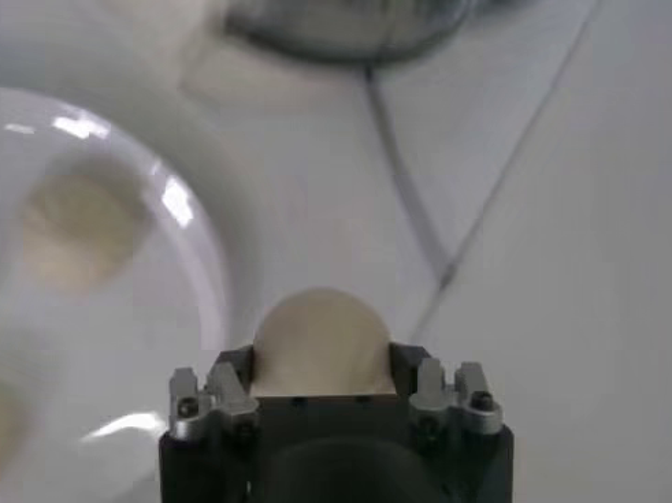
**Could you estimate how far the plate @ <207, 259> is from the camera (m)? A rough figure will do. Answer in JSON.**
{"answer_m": 0.37}

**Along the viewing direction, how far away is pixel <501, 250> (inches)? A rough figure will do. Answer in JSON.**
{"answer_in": 21}

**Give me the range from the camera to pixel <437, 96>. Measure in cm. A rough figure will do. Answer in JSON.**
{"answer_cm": 48}

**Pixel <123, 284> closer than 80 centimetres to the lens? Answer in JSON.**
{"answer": true}

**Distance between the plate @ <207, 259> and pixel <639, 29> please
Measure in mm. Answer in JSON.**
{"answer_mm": 636}

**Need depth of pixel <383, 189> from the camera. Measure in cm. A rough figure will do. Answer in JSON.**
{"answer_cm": 46}

